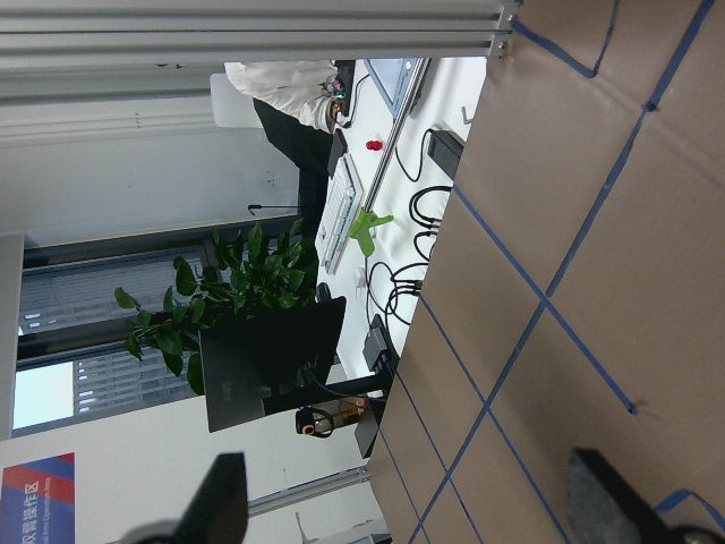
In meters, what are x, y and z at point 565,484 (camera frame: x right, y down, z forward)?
(0.252, 0.267, 0.660)

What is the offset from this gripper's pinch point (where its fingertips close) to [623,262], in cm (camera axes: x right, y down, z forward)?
(24.3, -6.7, 35.9)

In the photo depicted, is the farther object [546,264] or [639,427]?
[546,264]

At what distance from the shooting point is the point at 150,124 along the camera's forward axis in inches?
136.54

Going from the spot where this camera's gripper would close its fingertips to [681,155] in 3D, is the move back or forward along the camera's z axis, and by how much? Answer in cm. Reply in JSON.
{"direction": "forward", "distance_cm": 28.4}

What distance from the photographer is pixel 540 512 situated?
72.0cm

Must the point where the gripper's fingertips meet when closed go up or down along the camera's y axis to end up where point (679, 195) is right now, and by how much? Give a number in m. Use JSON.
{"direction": "up", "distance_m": 0.124}

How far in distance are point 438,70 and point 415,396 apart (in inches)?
24.04

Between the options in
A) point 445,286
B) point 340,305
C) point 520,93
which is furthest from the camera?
point 340,305

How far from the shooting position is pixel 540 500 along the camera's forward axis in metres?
0.715

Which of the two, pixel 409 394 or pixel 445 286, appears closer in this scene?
pixel 445 286

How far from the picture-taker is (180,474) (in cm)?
247.2

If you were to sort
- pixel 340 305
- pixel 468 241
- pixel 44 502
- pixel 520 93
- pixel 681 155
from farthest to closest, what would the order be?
pixel 44 502
pixel 340 305
pixel 468 241
pixel 520 93
pixel 681 155

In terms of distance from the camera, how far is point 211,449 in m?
2.579

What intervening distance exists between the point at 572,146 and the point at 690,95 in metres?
0.137

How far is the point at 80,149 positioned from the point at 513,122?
3.498m

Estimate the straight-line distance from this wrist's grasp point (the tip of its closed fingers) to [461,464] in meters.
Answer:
0.819

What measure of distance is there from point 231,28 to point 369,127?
73.7 cm

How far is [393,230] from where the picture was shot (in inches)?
46.58

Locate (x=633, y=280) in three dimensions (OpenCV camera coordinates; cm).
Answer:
(26.1, 0.8, 51.2)

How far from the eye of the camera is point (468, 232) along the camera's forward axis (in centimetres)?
76.9

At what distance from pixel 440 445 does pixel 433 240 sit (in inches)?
15.02

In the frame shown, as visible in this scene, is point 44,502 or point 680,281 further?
point 44,502

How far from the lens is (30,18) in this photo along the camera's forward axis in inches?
16.89

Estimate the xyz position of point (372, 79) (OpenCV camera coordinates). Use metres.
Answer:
(0.016, -0.418, 1.147)

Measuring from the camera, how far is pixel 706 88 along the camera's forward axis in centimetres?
41.5

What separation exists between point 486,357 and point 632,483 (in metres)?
0.265
